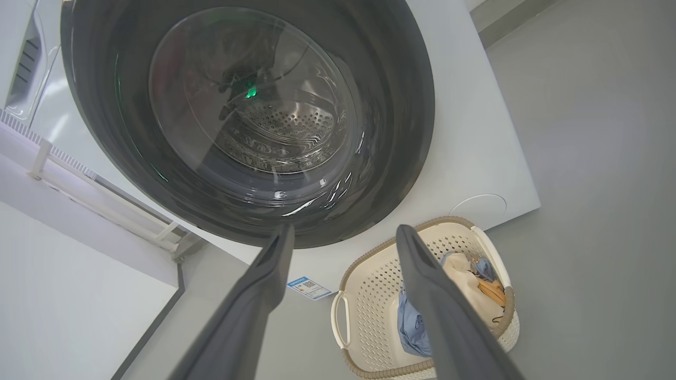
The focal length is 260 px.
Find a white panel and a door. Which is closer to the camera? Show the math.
White panel: at (63, 284), depth ~ 108.9 cm
Door: at (402, 104), depth ~ 30.3 cm
Comparison: 30.3 < 108.9
Answer: door
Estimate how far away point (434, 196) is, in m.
0.450
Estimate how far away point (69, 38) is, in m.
0.272
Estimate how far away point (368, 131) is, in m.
0.352
